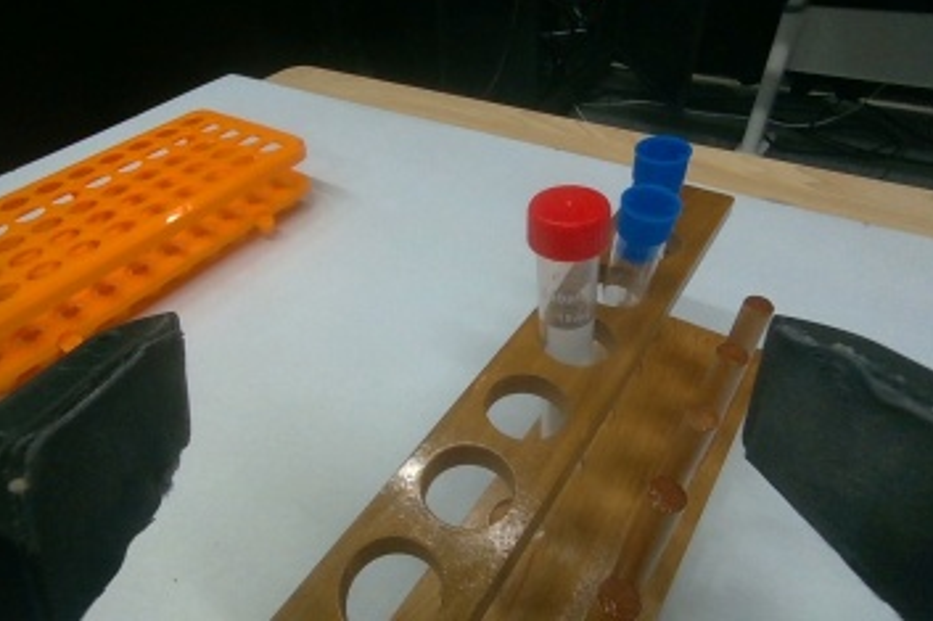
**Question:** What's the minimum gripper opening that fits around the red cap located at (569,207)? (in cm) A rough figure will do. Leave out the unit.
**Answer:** 2

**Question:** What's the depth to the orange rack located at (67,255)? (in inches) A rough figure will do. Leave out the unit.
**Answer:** 12

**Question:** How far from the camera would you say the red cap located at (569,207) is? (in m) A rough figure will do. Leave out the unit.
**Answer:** 0.15

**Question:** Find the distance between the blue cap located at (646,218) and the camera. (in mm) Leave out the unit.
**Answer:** 158

